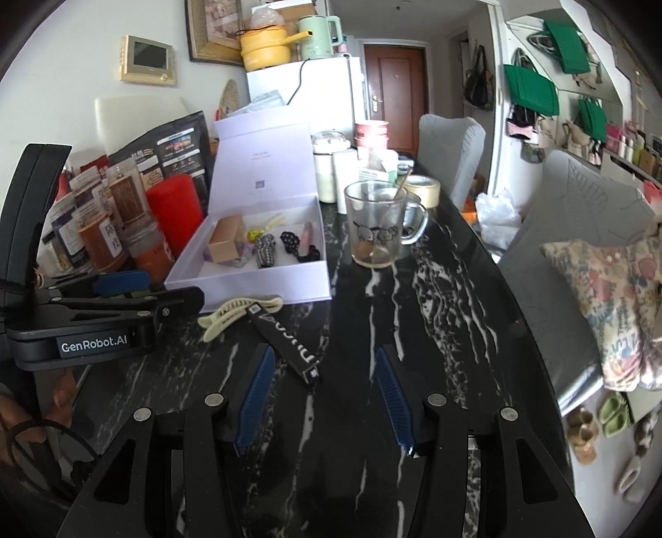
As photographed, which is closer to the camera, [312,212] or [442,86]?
[312,212]

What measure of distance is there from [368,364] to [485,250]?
12.08 inches

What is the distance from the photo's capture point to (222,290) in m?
0.308

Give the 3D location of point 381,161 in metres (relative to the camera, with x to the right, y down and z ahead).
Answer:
(0.127, -0.274, 0.522)

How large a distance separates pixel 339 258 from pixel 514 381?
0.994ft

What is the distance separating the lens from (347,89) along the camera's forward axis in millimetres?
874

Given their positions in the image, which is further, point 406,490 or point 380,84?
point 380,84

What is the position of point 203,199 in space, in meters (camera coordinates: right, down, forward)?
(-0.272, -0.186, 0.502)

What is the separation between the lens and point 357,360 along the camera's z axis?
0.255 meters

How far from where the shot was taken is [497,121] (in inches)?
49.97

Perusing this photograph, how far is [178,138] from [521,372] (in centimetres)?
70.7

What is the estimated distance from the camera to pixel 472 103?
148.9 cm

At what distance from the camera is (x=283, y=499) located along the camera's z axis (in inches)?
5.89

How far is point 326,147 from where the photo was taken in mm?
480

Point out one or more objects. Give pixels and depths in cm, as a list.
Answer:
- long black printed box [286,344]: 24.9 cm

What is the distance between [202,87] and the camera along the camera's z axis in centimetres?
66.8

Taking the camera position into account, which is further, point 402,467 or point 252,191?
point 252,191
